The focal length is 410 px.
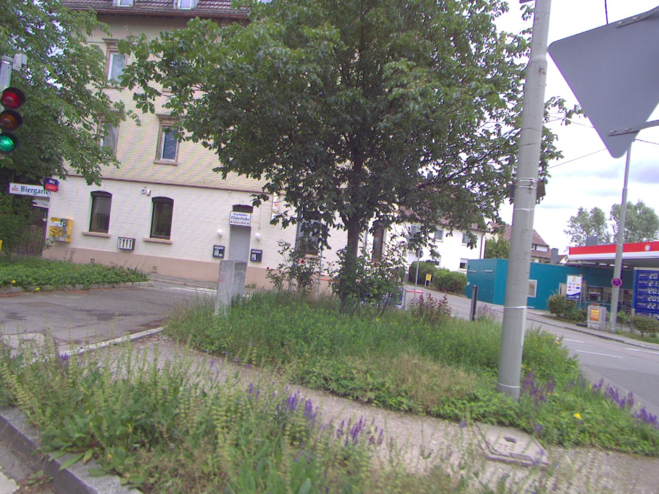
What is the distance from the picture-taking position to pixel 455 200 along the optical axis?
7.44 meters

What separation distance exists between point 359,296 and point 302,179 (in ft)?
7.89

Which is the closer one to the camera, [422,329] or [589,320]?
[422,329]

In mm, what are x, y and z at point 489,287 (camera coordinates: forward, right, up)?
(33224, 13475, -3303)

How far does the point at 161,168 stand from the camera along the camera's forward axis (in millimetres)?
19451

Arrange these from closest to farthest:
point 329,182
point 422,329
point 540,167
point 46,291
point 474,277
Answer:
point 540,167 → point 422,329 → point 329,182 → point 46,291 → point 474,277

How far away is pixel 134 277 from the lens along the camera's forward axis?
12407 mm

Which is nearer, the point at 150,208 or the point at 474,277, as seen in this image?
the point at 150,208

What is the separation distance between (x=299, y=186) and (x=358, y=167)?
1.99 metres

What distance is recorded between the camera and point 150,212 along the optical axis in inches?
769

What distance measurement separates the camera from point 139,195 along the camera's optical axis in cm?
1965

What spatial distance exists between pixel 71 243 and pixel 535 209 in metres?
21.3

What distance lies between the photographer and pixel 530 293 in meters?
4.56

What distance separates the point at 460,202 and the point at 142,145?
16940mm

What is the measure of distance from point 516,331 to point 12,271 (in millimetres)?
9656

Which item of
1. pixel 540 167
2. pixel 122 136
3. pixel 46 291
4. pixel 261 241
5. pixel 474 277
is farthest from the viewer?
pixel 474 277

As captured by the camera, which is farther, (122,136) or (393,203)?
(122,136)

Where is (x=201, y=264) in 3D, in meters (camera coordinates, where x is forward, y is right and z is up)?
(18.96, -5.82, -0.77)

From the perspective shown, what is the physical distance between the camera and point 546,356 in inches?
210

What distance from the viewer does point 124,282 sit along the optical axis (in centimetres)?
1189

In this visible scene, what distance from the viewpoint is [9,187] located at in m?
22.0

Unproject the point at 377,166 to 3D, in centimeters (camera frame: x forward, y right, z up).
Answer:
(803, 97, 154)

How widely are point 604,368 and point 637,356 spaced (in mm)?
4255
